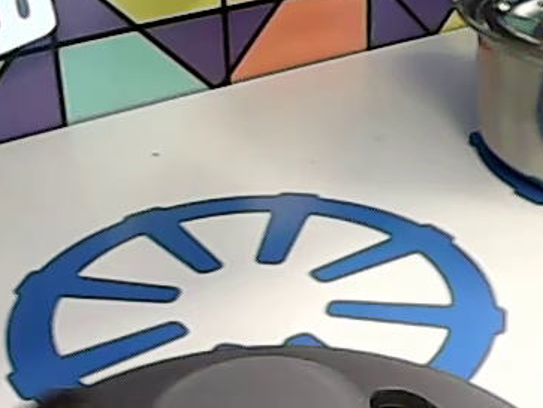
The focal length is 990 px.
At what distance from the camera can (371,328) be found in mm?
202

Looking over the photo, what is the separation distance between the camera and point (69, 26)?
0.977 ft

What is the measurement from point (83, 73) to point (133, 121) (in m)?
0.02

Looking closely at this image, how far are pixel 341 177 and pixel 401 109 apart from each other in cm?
5.4

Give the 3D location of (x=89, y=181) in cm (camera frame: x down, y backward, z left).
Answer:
(-0.6, -27.5, 5.1)

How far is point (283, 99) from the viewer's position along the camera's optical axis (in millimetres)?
329

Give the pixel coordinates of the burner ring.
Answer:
[255,281]

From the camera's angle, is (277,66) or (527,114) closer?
(527,114)

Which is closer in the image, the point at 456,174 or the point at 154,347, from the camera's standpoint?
the point at 154,347

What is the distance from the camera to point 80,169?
0.929ft

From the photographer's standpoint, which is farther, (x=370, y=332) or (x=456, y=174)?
(x=456, y=174)

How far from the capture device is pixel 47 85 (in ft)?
0.99

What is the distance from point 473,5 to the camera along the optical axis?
0.905 ft

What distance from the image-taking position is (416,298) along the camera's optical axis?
21.3cm

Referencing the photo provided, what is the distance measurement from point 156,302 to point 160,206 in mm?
50

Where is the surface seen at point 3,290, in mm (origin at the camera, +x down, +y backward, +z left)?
(20, -224, 62)

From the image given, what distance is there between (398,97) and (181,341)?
15.5 cm

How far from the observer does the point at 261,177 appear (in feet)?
0.90
